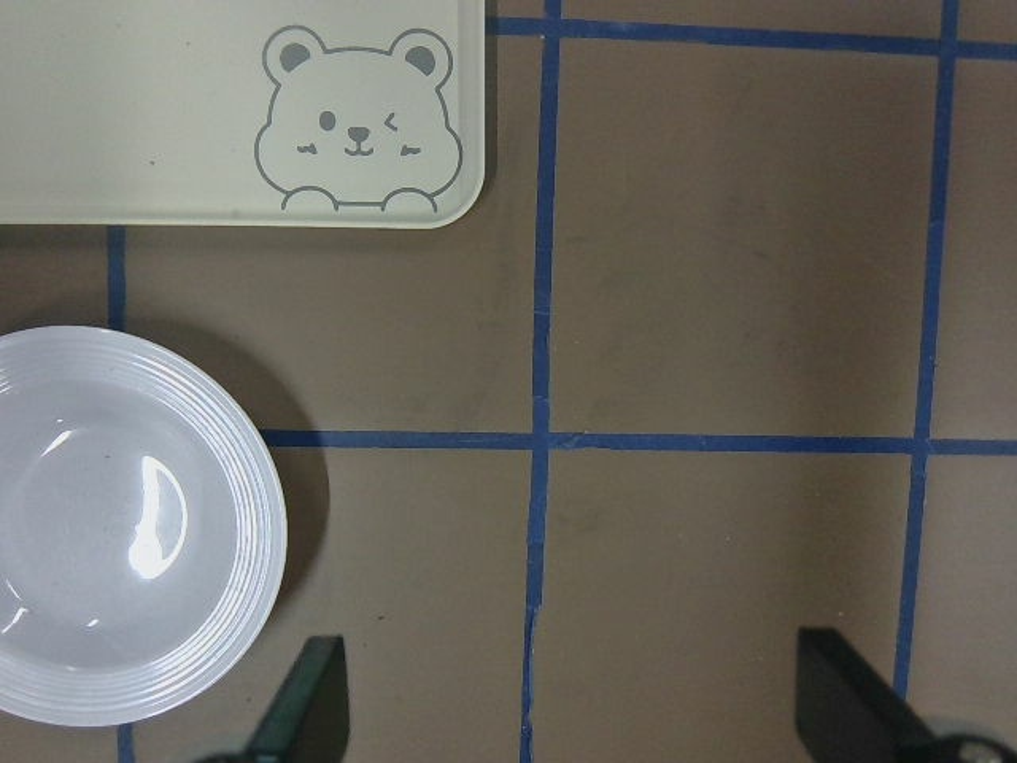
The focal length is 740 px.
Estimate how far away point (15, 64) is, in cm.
40.1
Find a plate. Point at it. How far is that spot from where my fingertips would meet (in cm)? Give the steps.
Where the fingertips would meet: at (566, 647), depth ≈ 16.0 cm
Plate: at (143, 512), depth ≈ 42.8 cm
Ahead = object depth - fingertip depth = 42.8 - 16.0 = 26.8 cm
Right of the fingertips ≈ -22.5 cm
Down from the fingertips ≈ 1.8 cm
Distance = √(ahead² + right² + down²) = √(26.8² + (-22.5)² + 1.8²) = 35.0 cm
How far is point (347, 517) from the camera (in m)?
0.44
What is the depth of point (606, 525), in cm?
45.1
